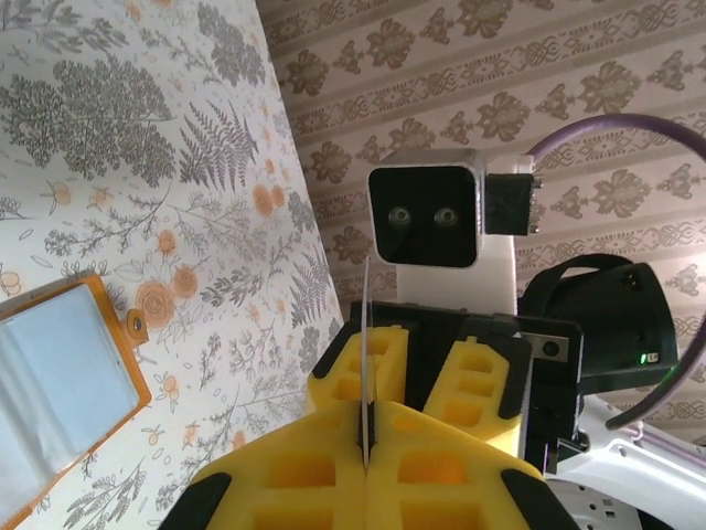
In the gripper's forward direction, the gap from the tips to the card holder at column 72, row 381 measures 13.6 centimetres.
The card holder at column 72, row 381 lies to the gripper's left.
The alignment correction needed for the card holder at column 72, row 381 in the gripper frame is 17.9 centimetres left and 10.8 centimetres down.
